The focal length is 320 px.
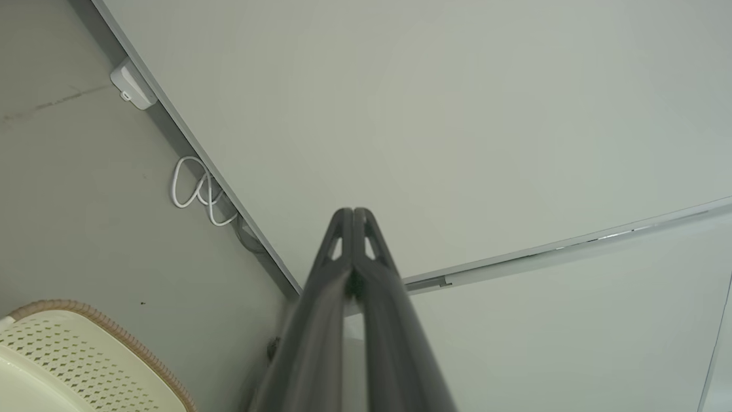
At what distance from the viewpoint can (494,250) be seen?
856mm

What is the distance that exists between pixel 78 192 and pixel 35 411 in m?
0.317

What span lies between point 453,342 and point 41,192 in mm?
1105

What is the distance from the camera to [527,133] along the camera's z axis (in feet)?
2.204

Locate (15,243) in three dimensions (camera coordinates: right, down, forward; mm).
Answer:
(-479, 52, 409)

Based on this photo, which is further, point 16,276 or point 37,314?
point 16,276

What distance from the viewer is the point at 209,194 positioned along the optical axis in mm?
802

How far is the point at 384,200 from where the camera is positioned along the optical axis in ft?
2.560

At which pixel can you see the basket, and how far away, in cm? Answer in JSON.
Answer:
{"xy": [67, 376], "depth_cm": 39.5}

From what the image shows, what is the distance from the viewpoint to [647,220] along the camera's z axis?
773 mm

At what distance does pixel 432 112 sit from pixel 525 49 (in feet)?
0.656

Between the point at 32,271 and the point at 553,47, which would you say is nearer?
the point at 32,271

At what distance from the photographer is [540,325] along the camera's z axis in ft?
3.302

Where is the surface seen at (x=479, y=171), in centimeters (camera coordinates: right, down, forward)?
(25.8, -7.8, 72.7)

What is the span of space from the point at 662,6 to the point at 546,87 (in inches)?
8.84

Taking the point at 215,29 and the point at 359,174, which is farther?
the point at 359,174

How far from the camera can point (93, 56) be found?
59.4cm

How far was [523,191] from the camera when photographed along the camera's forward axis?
2.466ft
